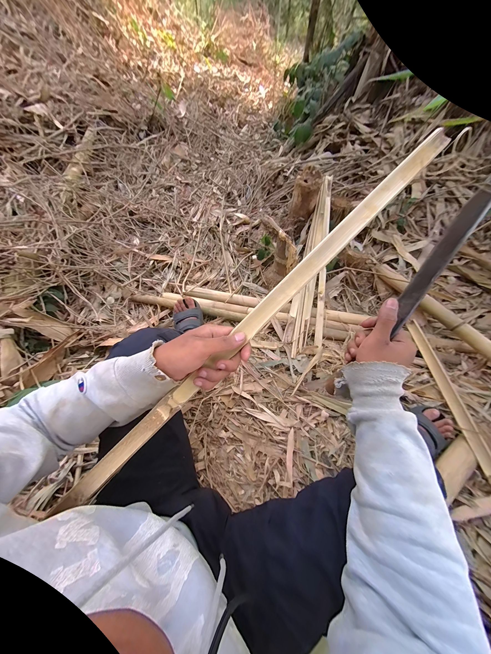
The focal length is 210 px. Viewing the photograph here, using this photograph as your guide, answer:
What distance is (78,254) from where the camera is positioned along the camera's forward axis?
96.2 cm

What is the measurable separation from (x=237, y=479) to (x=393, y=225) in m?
1.277

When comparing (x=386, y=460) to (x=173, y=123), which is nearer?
(x=386, y=460)

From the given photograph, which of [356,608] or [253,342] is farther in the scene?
[253,342]

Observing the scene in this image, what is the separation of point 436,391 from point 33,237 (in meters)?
1.636

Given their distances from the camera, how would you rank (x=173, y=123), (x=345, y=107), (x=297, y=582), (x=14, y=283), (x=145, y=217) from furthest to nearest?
(x=173, y=123) → (x=345, y=107) → (x=145, y=217) → (x=14, y=283) → (x=297, y=582)

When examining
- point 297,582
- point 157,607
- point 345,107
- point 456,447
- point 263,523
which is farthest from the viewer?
point 345,107

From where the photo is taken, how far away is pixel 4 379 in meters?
0.537

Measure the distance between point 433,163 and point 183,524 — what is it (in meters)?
1.776

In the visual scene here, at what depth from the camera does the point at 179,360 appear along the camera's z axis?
0.240 meters

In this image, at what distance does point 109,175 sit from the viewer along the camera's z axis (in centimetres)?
156.4

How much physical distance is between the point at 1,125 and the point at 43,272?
4.991 ft

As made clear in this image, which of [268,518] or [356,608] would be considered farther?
[268,518]

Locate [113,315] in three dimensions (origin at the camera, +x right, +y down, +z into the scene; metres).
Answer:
(-0.559, -0.049, 0.881)

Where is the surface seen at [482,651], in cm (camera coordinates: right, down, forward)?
(18.5, 25.3, 16.2)

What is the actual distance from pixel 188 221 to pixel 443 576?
158.0 centimetres

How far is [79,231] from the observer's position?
954mm

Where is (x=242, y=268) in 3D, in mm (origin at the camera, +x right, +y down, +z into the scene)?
(-19, -319, 1133)

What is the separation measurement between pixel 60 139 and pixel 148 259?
55.42 inches

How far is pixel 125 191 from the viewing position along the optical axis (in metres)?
1.505

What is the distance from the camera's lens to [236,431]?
26.03 inches

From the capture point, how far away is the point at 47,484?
0.486 metres

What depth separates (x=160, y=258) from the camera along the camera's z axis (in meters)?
1.135
